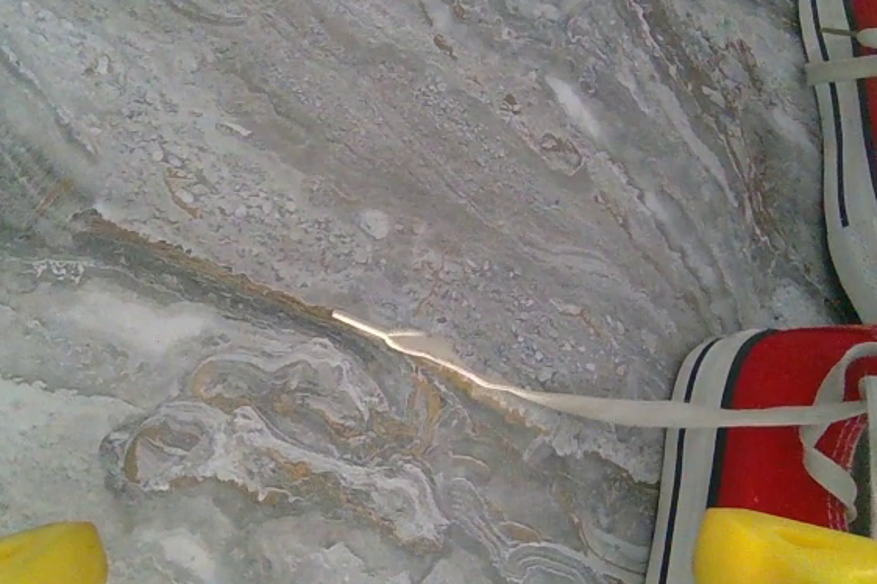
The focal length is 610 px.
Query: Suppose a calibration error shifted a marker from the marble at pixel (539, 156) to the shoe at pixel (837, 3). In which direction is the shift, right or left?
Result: right
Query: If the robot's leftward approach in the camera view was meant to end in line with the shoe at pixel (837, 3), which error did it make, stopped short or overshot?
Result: overshot
